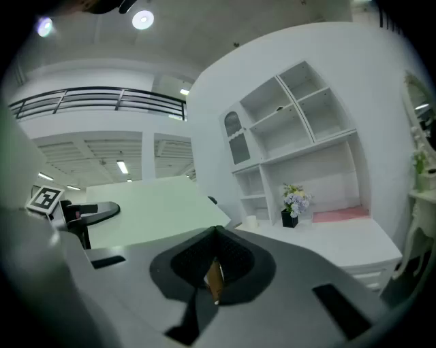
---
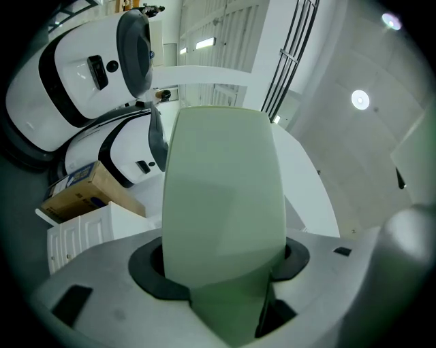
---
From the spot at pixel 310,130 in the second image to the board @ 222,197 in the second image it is 189.6 in.
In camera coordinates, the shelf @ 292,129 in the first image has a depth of 28.6 in.
